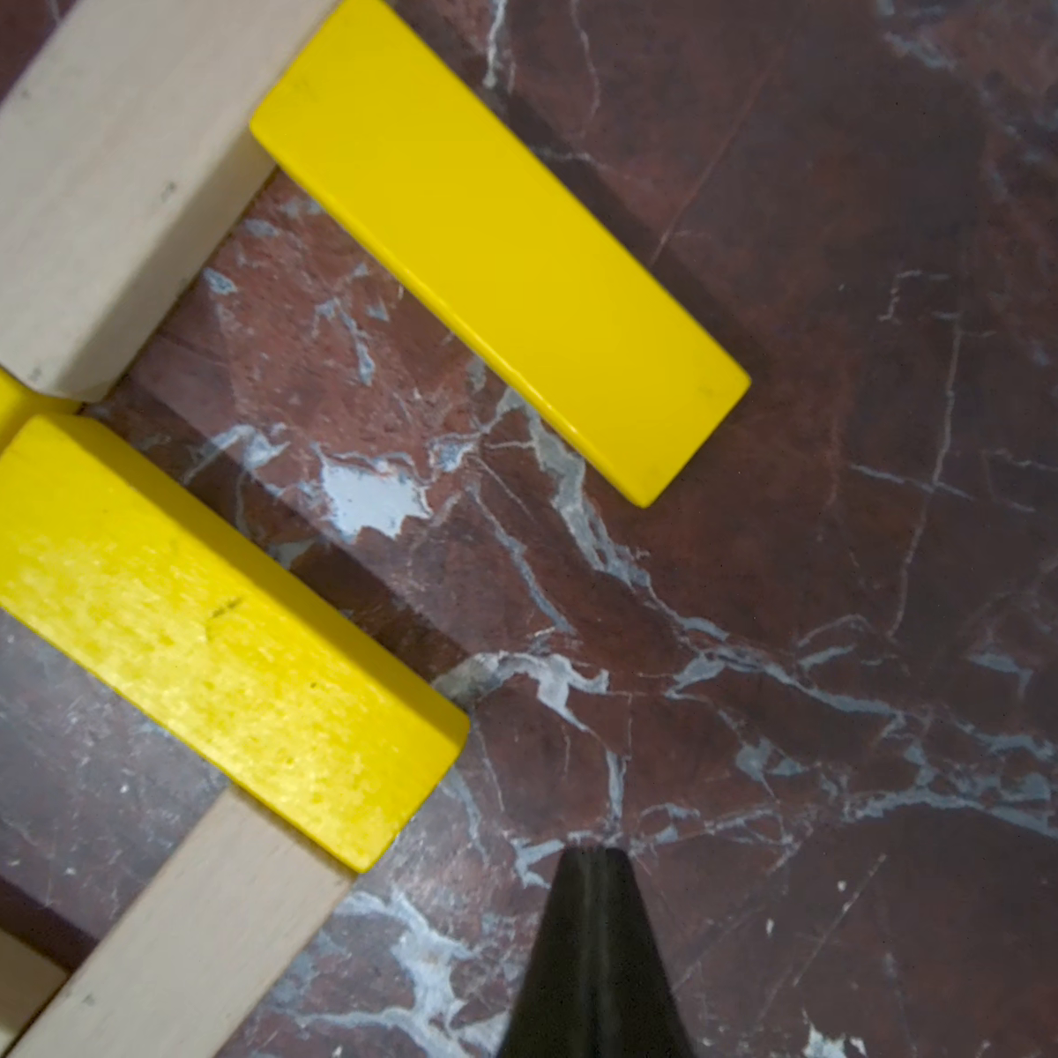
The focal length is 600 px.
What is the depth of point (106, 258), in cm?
9.8
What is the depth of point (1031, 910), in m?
0.142
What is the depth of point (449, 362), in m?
0.118
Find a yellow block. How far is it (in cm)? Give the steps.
Position in the image: (370, 122)
Endpoints: (436, 313), (562, 186)
Apparent size = √((562 - 436)² + (313 - 186)²) = 179 px
Physical size ≈ 3.0 cm
Distance from the camera = focal length · physical size / apparent size = 600 · 3.0 / 179 = 10.1 cm
